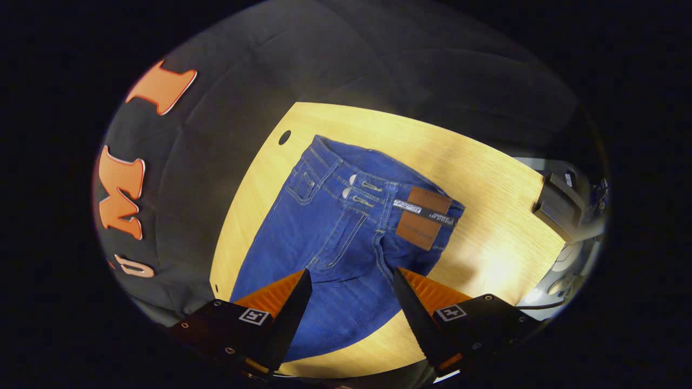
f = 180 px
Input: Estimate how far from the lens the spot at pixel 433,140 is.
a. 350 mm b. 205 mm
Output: b. 205 mm
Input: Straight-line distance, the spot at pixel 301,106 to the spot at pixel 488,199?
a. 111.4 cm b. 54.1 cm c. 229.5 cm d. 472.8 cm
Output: b. 54.1 cm
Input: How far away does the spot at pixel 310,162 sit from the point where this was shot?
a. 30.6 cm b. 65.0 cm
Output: a. 30.6 cm
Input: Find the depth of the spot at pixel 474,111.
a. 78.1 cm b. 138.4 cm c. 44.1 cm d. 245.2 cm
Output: c. 44.1 cm
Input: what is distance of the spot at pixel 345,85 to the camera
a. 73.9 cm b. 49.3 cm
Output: b. 49.3 cm
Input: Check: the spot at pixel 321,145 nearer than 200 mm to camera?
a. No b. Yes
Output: a. No
